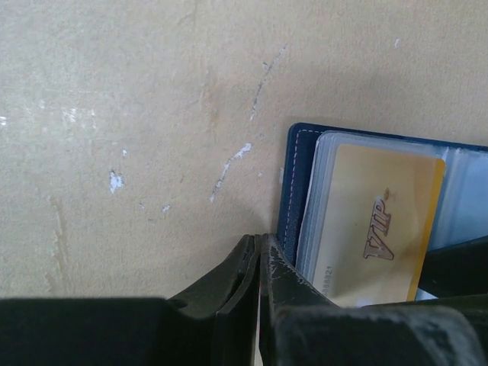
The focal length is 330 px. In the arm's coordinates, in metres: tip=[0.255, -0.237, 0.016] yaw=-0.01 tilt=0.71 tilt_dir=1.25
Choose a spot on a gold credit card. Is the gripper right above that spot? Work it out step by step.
Gold credit card: at (386, 181)
Going straight down, the gripper lands at: (258, 237)
Error right in the image ≈ 0.055 m
Error up in the image ≈ 0.028 m
Image right, in the arm's axes = (cos(yaw), sin(yaw)) = (cos(-0.01), sin(-0.01)) = (1.000, -0.010)
Image up, in the arm's axes = (-sin(yaw), cos(yaw)) = (0.010, 1.000)
Move = error right × image right + error up × image up = 0.055 × (1.000, -0.010) + 0.028 × (0.010, 1.000) = (0.055, 0.027) m
Target = tip + move = (0.255, -0.237) + (0.055, 0.027) = (0.310, -0.210) m
Distance to move = √(0.055² + 0.027²) = 0.061 m
Lined up (within 0.02 m)? 0.061 ≥ 0.02, so no
